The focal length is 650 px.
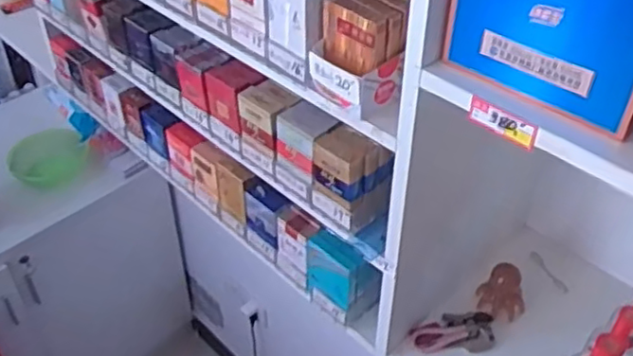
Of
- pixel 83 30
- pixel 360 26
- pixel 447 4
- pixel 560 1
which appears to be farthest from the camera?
pixel 83 30

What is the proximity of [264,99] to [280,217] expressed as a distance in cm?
16.5

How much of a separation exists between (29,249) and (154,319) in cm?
60.1

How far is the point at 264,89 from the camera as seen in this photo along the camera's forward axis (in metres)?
0.729

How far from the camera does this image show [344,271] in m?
0.771

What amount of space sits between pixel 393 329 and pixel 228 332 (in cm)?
141.5

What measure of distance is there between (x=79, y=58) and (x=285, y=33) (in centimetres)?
57.3

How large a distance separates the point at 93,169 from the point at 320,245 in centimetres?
110.8

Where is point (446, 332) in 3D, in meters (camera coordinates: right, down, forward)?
(0.153, 0.181, 0.792)

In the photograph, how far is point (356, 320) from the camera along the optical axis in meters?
0.806

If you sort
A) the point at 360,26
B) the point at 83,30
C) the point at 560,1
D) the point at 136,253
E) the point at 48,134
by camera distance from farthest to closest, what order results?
the point at 136,253
the point at 48,134
the point at 83,30
the point at 360,26
the point at 560,1

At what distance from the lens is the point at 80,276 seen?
1.762 meters

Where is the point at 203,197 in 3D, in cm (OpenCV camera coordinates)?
(-16.5, 2.7, 94.6)

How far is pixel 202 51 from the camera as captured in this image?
800 millimetres

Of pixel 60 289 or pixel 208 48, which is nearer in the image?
pixel 208 48

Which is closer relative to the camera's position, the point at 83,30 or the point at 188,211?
the point at 83,30

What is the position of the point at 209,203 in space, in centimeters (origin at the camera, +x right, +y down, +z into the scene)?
(-15.2, 3.5, 92.5)

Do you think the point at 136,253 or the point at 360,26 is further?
the point at 136,253

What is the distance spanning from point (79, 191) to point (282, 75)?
3.895 ft

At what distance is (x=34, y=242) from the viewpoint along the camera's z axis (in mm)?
1613

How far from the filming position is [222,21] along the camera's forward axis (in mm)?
686

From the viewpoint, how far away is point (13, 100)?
201.2 cm

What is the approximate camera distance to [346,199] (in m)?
0.688
